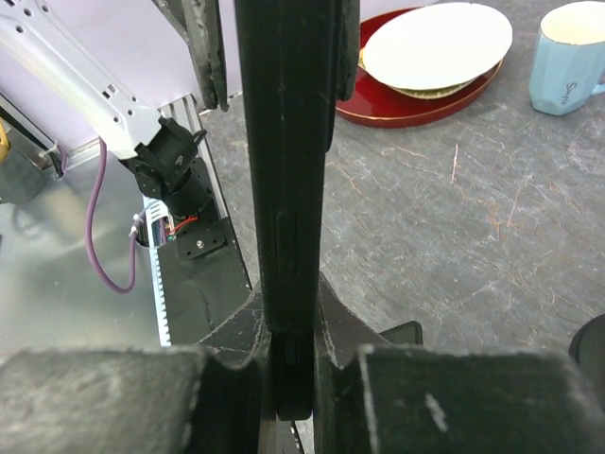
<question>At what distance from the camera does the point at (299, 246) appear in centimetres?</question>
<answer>7.4</answer>
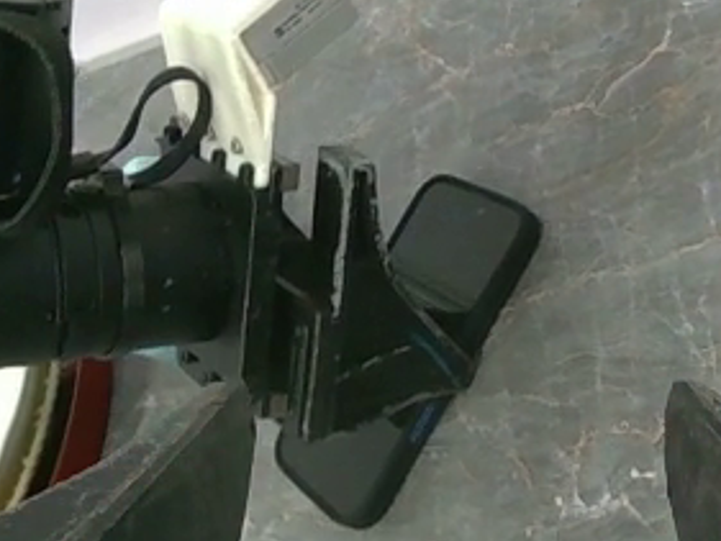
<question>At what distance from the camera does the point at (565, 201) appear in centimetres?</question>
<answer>40.6</answer>
